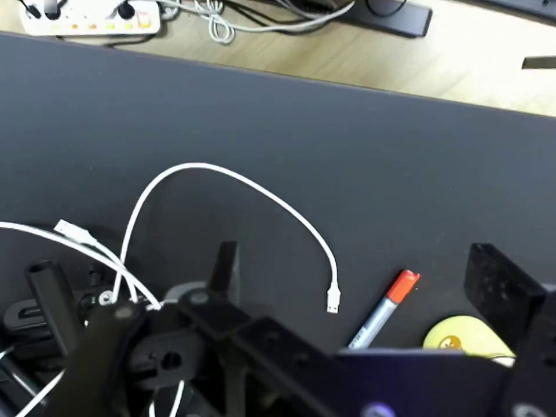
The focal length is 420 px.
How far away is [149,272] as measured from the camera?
46.0 centimetres

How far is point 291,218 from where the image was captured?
1.496ft

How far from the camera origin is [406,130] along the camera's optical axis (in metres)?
0.44

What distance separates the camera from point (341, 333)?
0.51 m

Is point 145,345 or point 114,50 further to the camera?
point 114,50

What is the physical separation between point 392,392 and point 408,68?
1199 millimetres

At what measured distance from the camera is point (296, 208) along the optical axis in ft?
1.48

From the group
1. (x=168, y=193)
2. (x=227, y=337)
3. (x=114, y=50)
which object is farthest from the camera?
(x=168, y=193)

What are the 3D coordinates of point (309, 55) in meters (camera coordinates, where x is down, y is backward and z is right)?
(-0.402, -1.115, 0.082)

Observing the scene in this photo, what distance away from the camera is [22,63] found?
0.39 meters

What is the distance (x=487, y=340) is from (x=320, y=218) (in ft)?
0.83

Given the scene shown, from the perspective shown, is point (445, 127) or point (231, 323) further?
point (445, 127)

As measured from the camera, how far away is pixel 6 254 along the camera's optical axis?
1.448 feet

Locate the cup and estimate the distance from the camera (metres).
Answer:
(462,335), 0.505 metres

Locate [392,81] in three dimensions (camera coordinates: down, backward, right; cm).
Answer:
(-34.5, -116.2, 31.3)

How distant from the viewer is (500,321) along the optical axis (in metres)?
0.14

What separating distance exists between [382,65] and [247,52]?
1.193 ft

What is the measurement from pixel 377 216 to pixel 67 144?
1.067 feet
